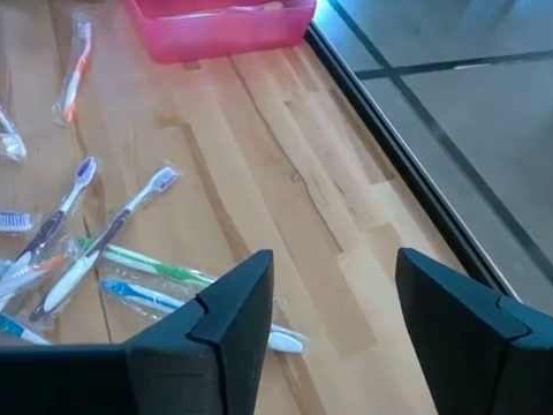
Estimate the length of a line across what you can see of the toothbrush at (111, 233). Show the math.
Actual size ≈ 18.5 cm
Edge pixels: (31, 320), (172, 168)
Apparent size = √((172 - 31)² + (320 - 168)²) = 207 px
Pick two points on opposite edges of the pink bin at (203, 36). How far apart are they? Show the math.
Actual size ≈ 23.8 cm
Edge pixels: (138, 31), (304, 31)
Apparent size = 304 - 138 = 166 px
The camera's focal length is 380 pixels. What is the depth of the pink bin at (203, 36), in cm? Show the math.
Distance = focal length · actual size / apparent size = 380 · 23.8 / 166 = 54.5 cm
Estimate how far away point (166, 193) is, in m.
0.395
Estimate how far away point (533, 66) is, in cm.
251.2
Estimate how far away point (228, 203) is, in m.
0.405
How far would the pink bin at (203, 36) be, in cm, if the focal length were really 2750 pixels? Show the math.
Distance = focal length · actual size / apparent size = 2750 · 23.8 / 166 = 394.3 cm
